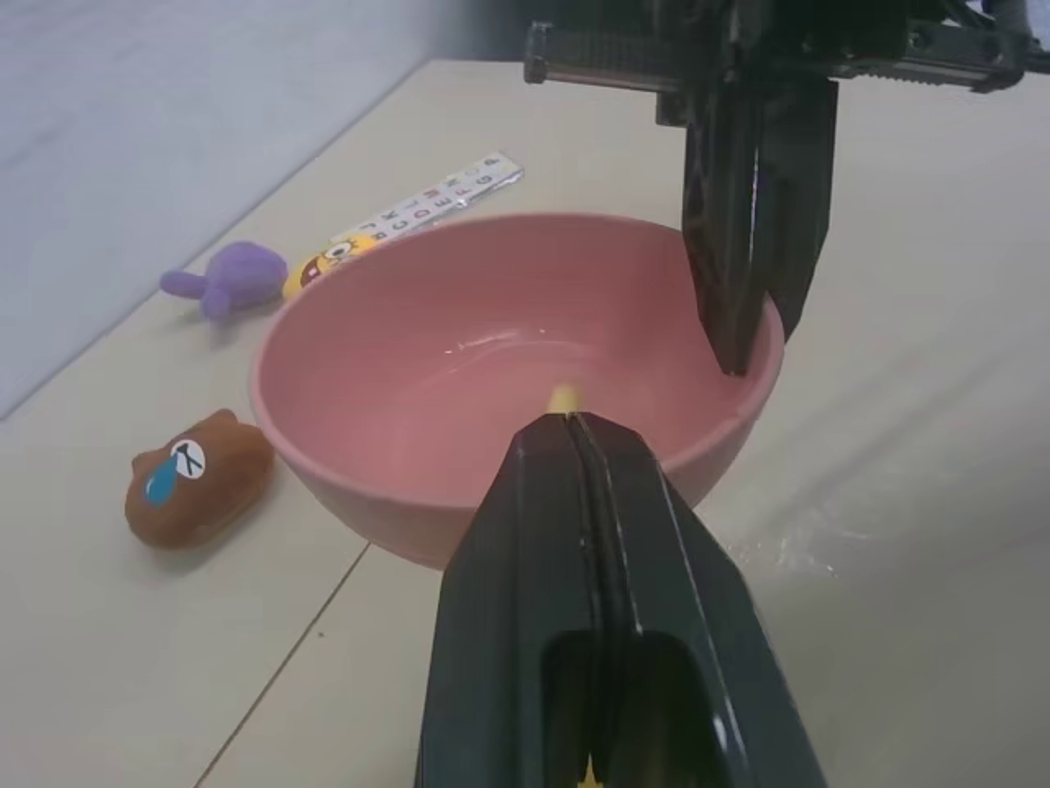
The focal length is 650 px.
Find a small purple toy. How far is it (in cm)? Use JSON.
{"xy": [246, 274], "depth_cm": 54.7}
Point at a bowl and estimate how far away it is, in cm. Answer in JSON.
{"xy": [399, 376], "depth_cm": 20.3}
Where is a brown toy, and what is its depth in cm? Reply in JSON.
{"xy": [199, 483], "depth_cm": 37.8}
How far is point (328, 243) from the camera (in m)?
0.620
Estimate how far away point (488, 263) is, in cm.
21.3
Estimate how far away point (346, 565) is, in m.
0.368
